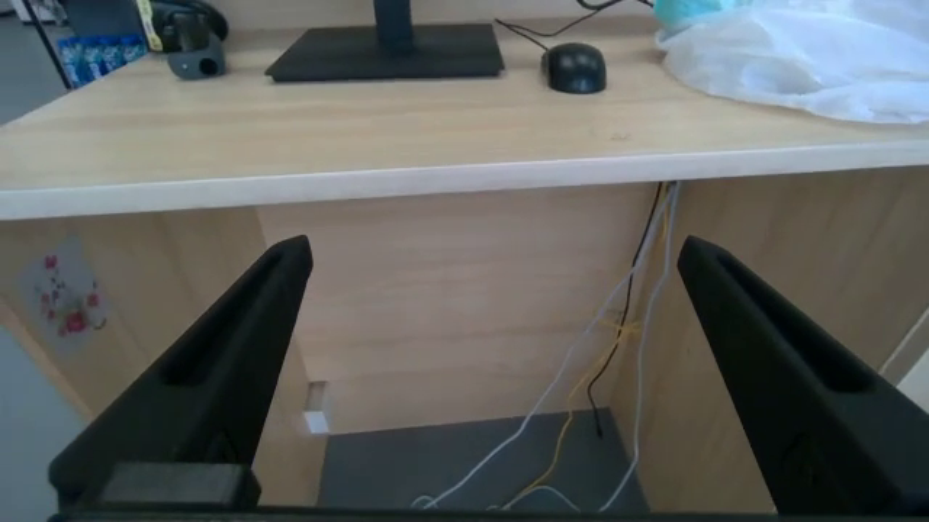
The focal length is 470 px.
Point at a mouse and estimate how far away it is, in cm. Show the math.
Pixel: (572, 60)
Edge pixels: (542, 68), (606, 68)
Size in the image = 606 - 542 = 64 px
Actual size ≈ 5.6 cm
Depth = focal length × actual size / size in the image = 470 × 5.6 / 64 = 41.1 cm
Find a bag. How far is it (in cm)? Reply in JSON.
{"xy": [823, 57], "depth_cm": 34.8}
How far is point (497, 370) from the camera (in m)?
1.121
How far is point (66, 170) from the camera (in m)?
0.309
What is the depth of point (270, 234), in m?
0.831
